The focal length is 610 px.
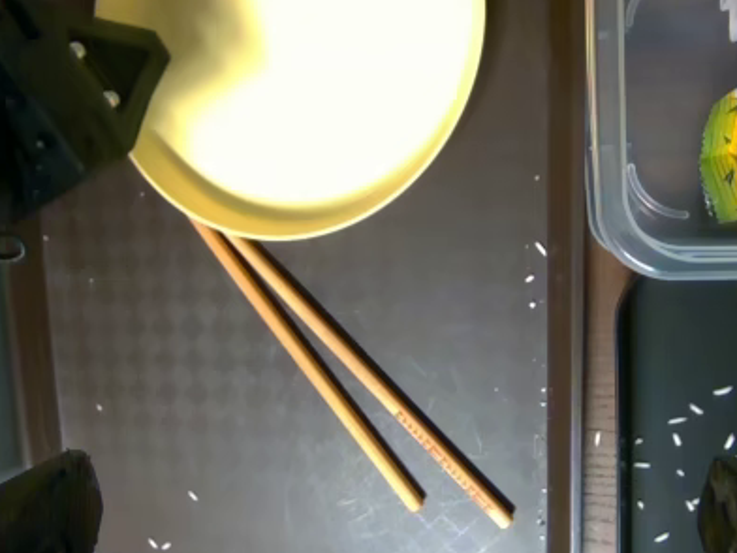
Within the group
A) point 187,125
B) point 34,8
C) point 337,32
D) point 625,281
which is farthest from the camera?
point 187,125

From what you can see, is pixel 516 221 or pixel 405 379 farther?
pixel 405 379

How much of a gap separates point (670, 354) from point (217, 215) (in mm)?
214

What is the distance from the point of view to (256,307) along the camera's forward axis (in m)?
0.309

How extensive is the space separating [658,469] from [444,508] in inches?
3.92

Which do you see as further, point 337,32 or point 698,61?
point 337,32

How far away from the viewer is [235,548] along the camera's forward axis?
1.082ft

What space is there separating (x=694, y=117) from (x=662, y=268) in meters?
0.118

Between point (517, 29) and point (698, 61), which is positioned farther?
point (517, 29)

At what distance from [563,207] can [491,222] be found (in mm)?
31

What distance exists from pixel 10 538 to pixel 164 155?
24.7cm

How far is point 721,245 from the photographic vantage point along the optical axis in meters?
0.238

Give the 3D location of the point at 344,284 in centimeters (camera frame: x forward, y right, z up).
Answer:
(29.4, -1.1, -0.4)

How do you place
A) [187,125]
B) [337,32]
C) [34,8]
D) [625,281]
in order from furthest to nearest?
[187,125] > [337,32] > [625,281] > [34,8]

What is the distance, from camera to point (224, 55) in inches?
11.60

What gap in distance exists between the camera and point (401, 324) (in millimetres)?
288

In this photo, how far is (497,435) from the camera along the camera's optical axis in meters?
0.279

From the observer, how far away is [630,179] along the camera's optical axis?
245 millimetres

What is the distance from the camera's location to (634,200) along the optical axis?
9.62 inches

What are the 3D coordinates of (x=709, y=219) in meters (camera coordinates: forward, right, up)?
(0.239, 0.137, 0.023)

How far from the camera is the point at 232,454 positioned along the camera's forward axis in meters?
0.323

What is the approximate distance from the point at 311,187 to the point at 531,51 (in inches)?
4.52

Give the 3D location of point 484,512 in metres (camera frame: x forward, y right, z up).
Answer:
(0.285, 0.055, -0.112)
